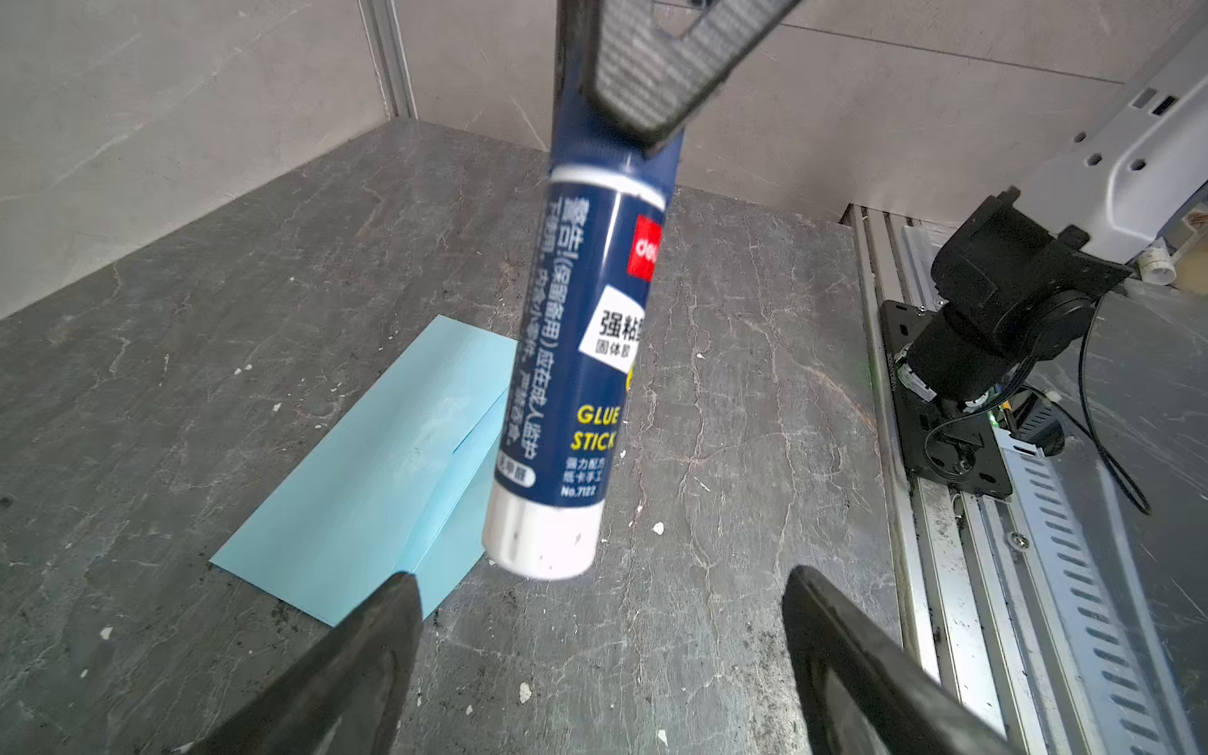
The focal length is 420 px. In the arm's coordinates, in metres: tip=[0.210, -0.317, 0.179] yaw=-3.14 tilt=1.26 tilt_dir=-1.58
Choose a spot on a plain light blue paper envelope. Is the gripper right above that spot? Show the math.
Plain light blue paper envelope: at (379, 507)
Where the gripper would land: (588, 720)
Offset right in the picture ≈ -0.134 m
Offset up in the picture ≈ 0.098 m
Picture right, in the arm's axes = (cos(yaw), sin(yaw)) = (cos(-3.14), sin(-3.14)) = (-1.000, -0.002)
Picture up, in the arm's axes = (-sin(yaw), cos(yaw)) = (0.002, -1.000)
Move = offset right × picture right + offset up × picture up = -0.134 × (-1.000, -0.002) + 0.098 × (0.002, -1.000) = (0.134, -0.098) m
Goal = tip + move = (0.210, -0.317) + (0.134, -0.098) = (0.344, -0.415) m
Distance to move = √(0.134² + (-0.098)²) = 0.166 m
Lined up (within 0.02 m)? 0.166 ≥ 0.02, so no
